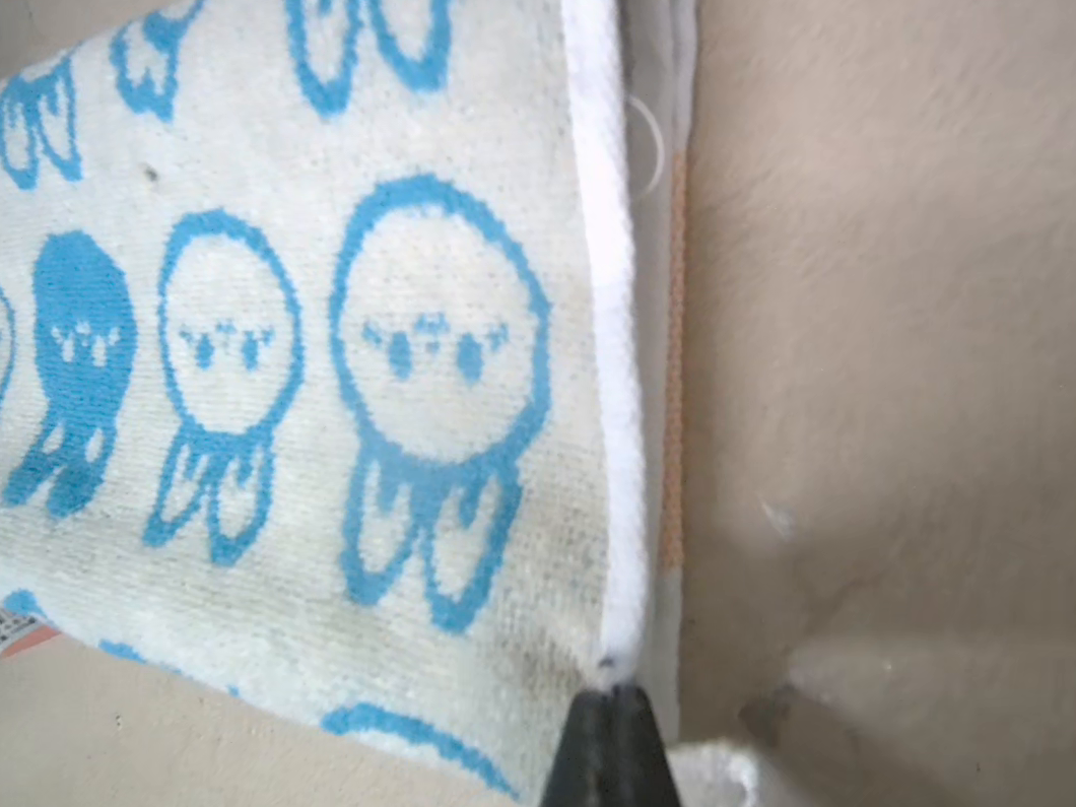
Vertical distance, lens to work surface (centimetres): 9.7
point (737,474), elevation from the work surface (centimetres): 0.0
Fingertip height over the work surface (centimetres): 1.7
